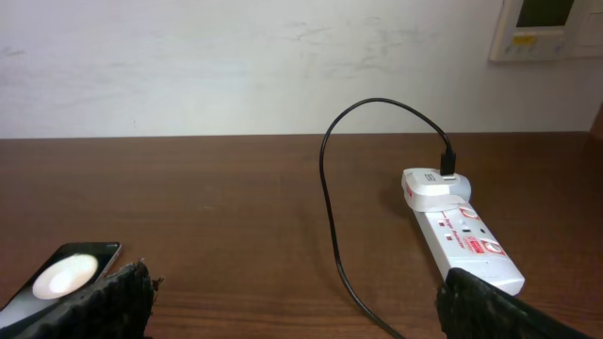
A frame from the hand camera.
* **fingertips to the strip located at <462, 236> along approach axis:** 19 cm
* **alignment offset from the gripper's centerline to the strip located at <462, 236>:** 17 cm to the right and 13 cm down
